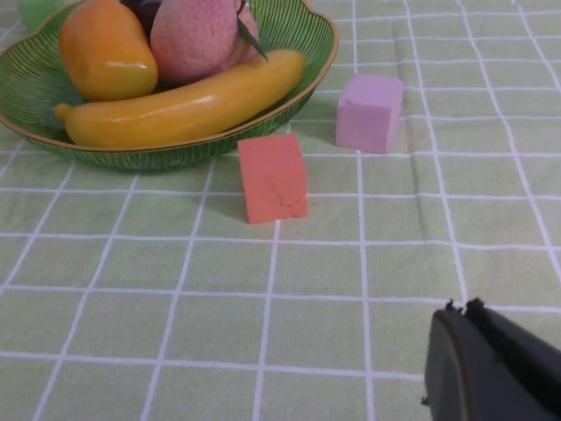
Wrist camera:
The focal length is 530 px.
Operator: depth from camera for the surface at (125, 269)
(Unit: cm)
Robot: roughly 28.9 centimetres
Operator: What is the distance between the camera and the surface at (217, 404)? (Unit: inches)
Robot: roughly 9.1 inches
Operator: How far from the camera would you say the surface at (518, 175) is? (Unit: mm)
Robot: roughly 329 millimetres
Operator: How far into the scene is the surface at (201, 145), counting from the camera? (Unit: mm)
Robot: roughly 319 millimetres
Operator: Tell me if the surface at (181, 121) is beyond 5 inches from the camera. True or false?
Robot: true
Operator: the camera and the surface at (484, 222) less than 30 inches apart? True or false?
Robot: true
